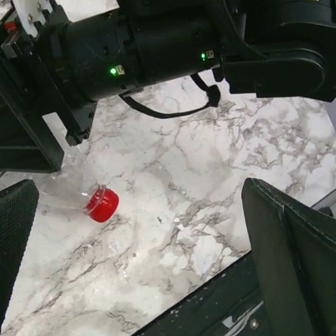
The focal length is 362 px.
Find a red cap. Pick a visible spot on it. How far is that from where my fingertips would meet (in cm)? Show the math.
Where the fingertips would meet: pixel (138, 186), depth ~ 14.9 cm
Red cap: pixel (102, 203), depth ~ 33.4 cm
Forward = object depth - fingertip depth = 33.4 - 14.9 = 18.5 cm
Right of the fingertips ~ -4.2 cm
Down from the fingertips ~ 3.9 cm
Straight-line distance = sqrt(forward**2 + right**2 + down**2) = sqrt(18.5**2 + (-4.2)**2 + 3.9**2) = 19.4 cm
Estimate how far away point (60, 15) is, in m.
0.257
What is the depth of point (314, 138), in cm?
70.2
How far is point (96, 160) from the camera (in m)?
0.399
